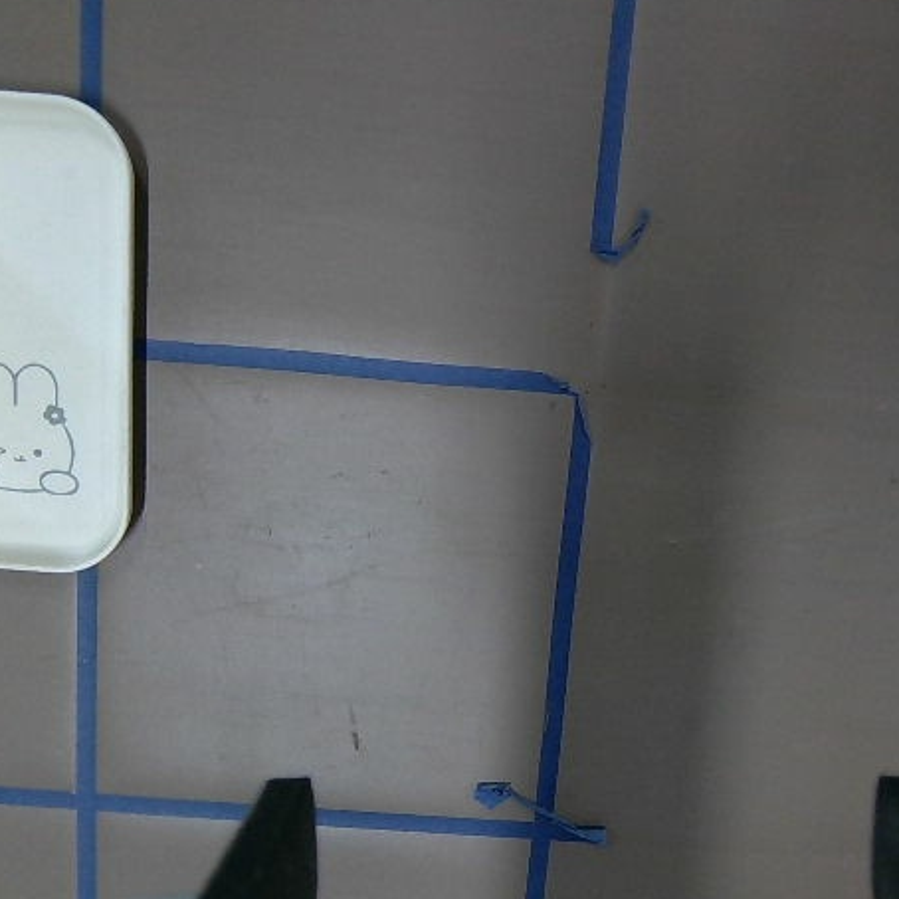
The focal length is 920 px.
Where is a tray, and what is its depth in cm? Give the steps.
Location: (14, 185)
Endpoints: (12, 94), (12, 567)
Apparent size = 567 - 94 = 473 px
Real size ~ 22.4 cm
Depth = focal length * real size / apparent size = 920 * 22.4 / 473 = 43.6 cm
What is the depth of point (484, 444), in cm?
45.4
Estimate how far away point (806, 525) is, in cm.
46.7
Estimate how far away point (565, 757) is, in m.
0.485
